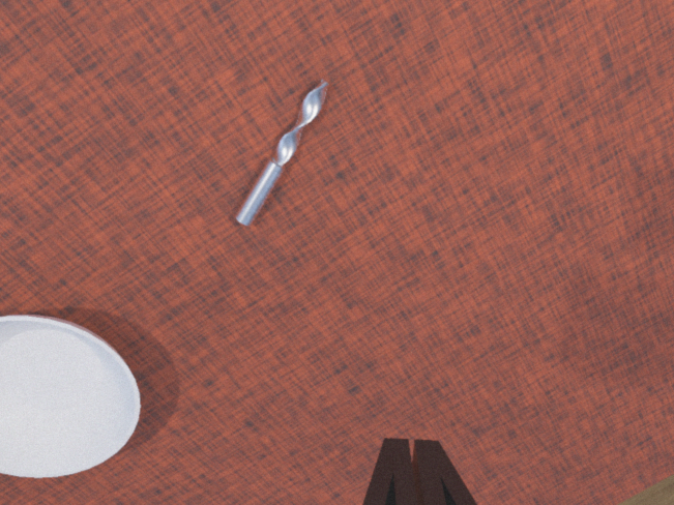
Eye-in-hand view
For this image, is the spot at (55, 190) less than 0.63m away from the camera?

Yes

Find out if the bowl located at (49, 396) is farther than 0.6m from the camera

No

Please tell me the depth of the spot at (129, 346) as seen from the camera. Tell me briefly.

Approximately 0.389m.

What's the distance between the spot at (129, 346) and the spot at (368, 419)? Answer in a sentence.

I get 0.196m.

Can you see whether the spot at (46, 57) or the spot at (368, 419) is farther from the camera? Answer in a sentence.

The spot at (368, 419), it's more distant.

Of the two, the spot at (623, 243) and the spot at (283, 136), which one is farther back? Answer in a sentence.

That would be the spot at (623, 243).

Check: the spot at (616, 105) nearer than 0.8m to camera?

Yes

